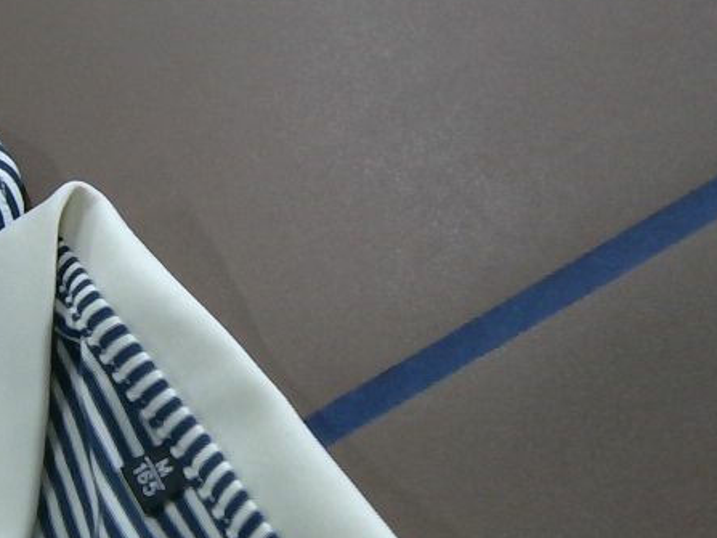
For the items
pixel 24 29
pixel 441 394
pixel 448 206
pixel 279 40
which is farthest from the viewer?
pixel 24 29

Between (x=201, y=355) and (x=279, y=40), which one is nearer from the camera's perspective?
(x=201, y=355)

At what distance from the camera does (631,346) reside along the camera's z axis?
0.616 ft

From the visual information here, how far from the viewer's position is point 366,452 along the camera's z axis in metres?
0.19

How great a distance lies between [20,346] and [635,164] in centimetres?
17.8

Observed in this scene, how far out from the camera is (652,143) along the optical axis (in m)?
0.21

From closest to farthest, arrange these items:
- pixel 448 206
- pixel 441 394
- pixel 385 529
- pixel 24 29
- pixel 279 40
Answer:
pixel 385 529 → pixel 441 394 → pixel 448 206 → pixel 279 40 → pixel 24 29

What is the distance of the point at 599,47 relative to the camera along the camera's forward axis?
0.755 ft

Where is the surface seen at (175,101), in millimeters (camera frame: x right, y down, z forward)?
(-64, -59, 259)

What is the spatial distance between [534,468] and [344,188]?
98 millimetres

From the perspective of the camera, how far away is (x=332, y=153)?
0.23m

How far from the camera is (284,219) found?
227 mm

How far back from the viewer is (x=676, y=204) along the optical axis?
20.2 cm

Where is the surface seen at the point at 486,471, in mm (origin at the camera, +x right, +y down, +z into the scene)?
(31, 49, 181)

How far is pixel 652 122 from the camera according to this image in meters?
0.21

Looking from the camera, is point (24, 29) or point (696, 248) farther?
point (24, 29)

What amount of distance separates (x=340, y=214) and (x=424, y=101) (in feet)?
0.15

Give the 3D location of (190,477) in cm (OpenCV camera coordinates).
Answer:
(-4.2, 5.2, 18.2)

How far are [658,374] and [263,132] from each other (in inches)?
5.50

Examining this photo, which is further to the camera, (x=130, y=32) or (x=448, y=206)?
(x=130, y=32)

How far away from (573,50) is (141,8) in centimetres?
16.3

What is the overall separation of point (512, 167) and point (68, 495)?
15.1 cm

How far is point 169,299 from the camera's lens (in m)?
0.20
